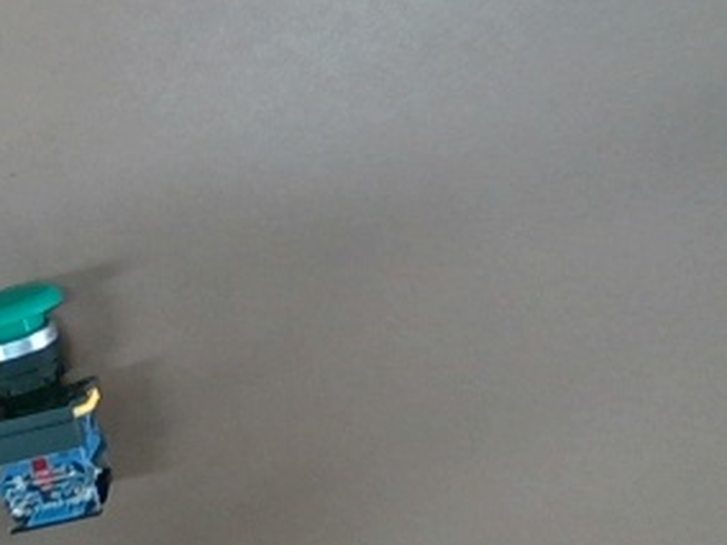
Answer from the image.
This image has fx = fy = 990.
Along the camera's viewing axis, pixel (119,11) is 32.8 centimeters out.
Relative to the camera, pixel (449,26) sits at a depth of 34.1 centimeters.
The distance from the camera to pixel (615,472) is 37.2 centimeters.
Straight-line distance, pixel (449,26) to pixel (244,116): 7.6 centimeters.
